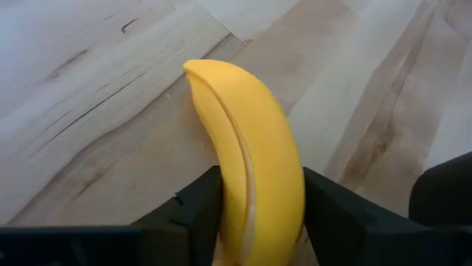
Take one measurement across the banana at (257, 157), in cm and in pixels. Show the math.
Real size ≈ 3.0 cm
Endpoints: (220, 166), (296, 149)
Size in pixels = sqrt((296 - 220)^2 + (166 - 149)^2) = 78 px
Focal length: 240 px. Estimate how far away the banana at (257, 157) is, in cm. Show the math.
Distance from the camera = focal length * real size / size in pixels = 240 * 3.0 / 78 = 9.2 cm
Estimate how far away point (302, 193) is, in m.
0.087
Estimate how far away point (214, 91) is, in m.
0.092
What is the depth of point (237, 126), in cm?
8.7
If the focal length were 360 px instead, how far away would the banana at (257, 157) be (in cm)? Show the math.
Distance from the camera = focal length * real size / size in pixels = 360 * 3.0 / 78 = 13.8 cm
